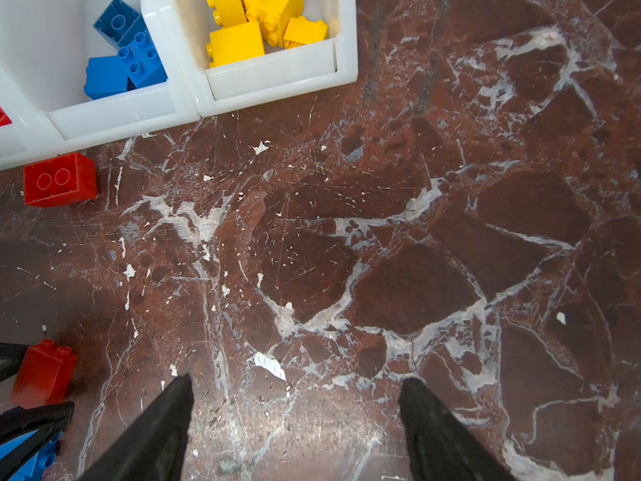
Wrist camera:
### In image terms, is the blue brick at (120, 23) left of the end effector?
yes

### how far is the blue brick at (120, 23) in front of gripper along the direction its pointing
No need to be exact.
Something like 24 centimeters.

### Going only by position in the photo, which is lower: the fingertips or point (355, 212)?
In the photo, the fingertips appear lower than point (355, 212).

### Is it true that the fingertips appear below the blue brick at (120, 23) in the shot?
Yes.

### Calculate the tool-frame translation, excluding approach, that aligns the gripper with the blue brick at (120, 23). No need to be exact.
Move 15 centimeters left and 12 centimeters up.

